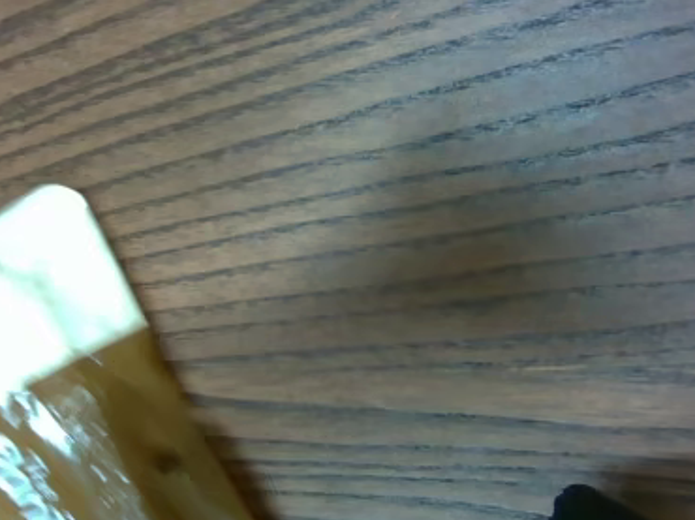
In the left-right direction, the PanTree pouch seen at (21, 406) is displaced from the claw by 0.065 metres to the left.
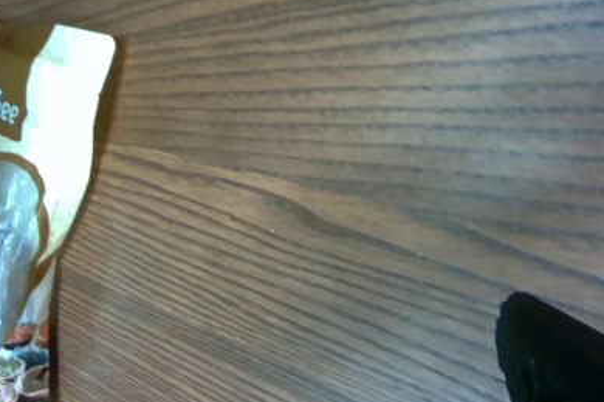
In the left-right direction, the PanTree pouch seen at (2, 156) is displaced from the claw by 0.136 metres to the left.
